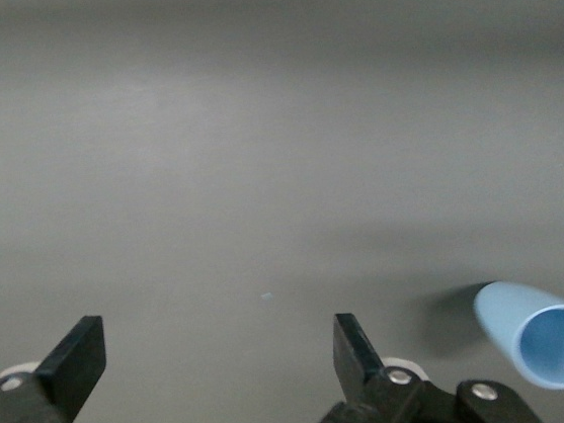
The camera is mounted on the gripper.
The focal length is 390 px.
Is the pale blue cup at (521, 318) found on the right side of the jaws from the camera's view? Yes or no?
yes
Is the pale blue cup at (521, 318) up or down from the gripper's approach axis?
down
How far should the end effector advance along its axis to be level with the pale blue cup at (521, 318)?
20.4 cm
